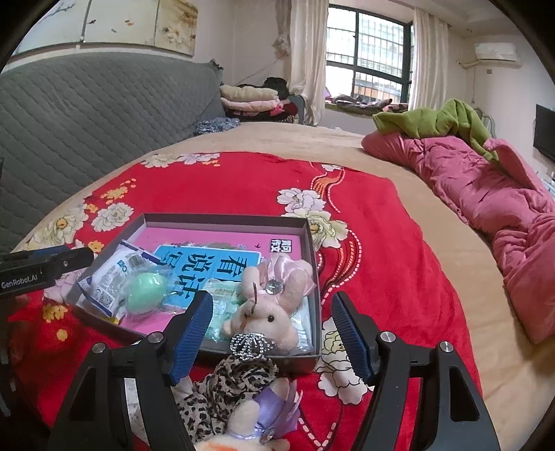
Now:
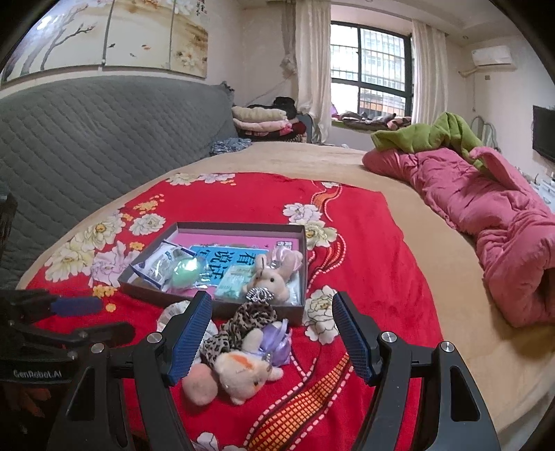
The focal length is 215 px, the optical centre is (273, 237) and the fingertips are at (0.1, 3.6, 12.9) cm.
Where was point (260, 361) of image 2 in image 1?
[258, 447]
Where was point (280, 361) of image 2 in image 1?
[286, 432]
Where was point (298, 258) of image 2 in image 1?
[308, 276]
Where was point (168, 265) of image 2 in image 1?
[123, 280]
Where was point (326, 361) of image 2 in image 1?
[351, 428]
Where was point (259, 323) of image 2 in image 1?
[252, 386]
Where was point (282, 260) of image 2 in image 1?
[284, 280]
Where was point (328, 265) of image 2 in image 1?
[342, 276]
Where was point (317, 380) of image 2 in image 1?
out of view
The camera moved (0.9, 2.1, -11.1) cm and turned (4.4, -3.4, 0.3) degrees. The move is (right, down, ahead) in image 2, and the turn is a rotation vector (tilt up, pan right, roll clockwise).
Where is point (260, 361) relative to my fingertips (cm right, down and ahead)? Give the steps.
In image 1: (258, 447)
Lens distortion: too large to triangulate
Estimated depth ~ 18.6 cm
Right of the camera ~ -1.3 cm
Down from the camera ~ 12.2 cm
Offset = (right, down, depth) - fingertips = (-1.3, 12.2, 18.6) - (0.1, 3.6, 12.9) = (-1.4, 8.6, 5.7) cm
Would the fingertips close on that exact spot? no
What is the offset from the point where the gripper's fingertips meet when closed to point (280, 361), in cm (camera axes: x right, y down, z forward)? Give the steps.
In image 1: (286, 432)
Lens distortion: too large to triangulate
Estimated depth ~ 21.4 cm
Right of the camera ~ 0.8 cm
Down from the camera ~ 14.0 cm
Offset = (right, down, depth) - fingertips = (0.8, 14.0, 21.4) - (0.1, 3.6, 12.9) = (0.7, 10.4, 8.5) cm
Would the fingertips close on that exact spot? no
